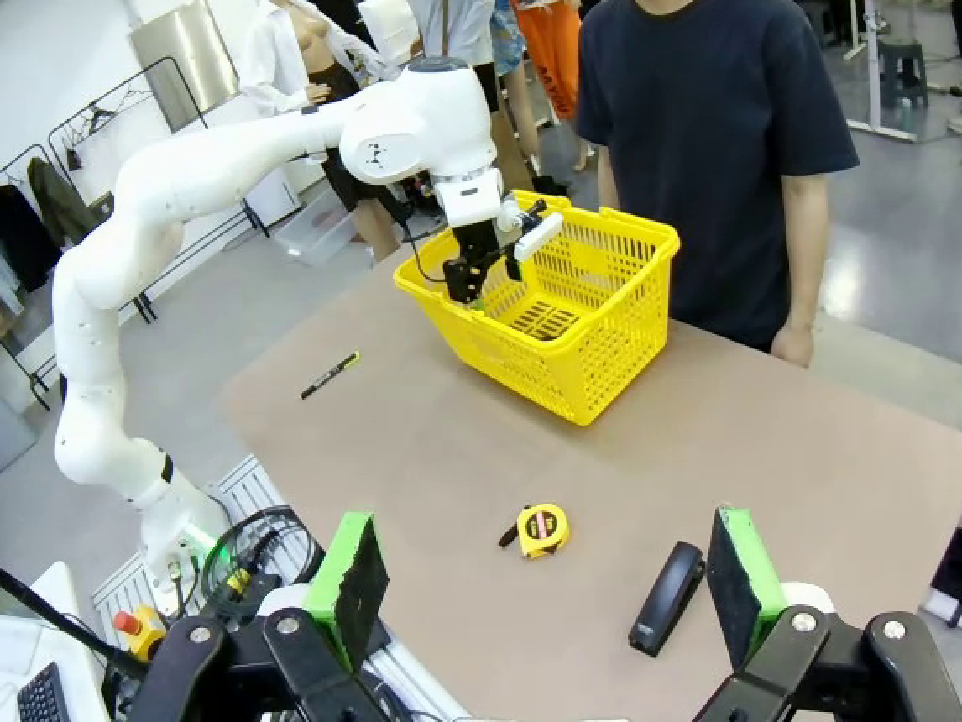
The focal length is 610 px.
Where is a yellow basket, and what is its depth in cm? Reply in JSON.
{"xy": [591, 353], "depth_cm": 72.0}
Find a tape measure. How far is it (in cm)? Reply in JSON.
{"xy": [543, 529], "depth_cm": 68.3}
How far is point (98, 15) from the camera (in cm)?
289.1
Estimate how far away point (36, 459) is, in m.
2.809
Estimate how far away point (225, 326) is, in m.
3.210
